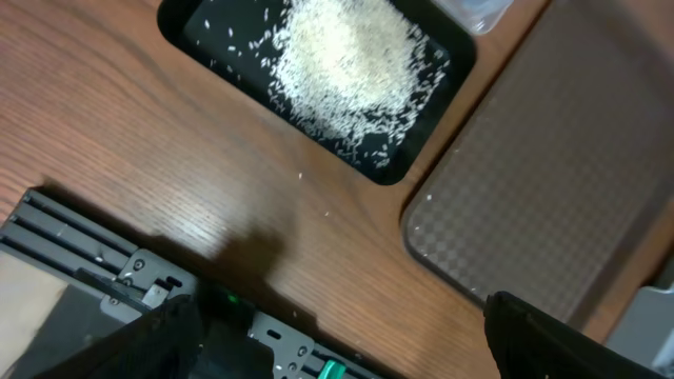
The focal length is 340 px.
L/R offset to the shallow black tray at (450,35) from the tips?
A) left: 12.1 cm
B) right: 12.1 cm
B)
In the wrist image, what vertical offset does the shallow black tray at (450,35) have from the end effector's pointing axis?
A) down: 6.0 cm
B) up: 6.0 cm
B)
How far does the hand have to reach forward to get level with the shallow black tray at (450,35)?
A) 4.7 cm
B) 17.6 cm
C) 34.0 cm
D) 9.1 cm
C)
